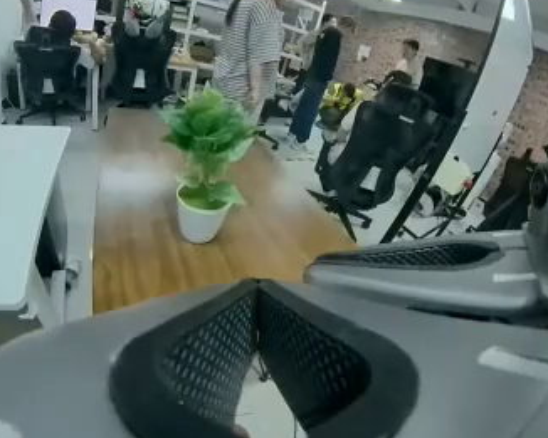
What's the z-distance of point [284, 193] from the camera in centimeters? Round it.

76 cm

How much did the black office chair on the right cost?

Can't tell from the photo.

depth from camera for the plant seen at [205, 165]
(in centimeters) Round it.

42 cm

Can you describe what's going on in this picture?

The camera looks past a gripper toward a brown wooden surface with a leafy green plant in a white pot. Behind it is a busy office or workshop with black chairs, desks, shelves and several people. A brick wall is visible in the background.

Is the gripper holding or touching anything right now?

No, nothing can be seen in the gripper's grasp.

